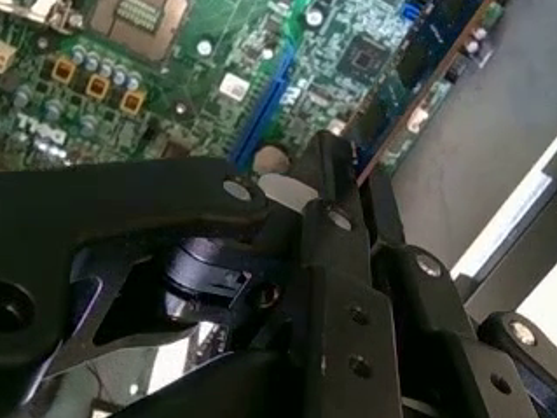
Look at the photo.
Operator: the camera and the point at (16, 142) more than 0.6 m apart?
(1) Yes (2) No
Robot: 2
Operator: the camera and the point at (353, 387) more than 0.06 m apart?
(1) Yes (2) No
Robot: 1
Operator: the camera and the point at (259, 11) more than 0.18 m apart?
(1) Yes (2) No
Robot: 1
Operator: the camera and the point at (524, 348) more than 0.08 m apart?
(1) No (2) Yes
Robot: 2
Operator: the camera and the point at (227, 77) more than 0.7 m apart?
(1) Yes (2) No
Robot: 2
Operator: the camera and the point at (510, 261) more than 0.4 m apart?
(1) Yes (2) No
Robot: 2
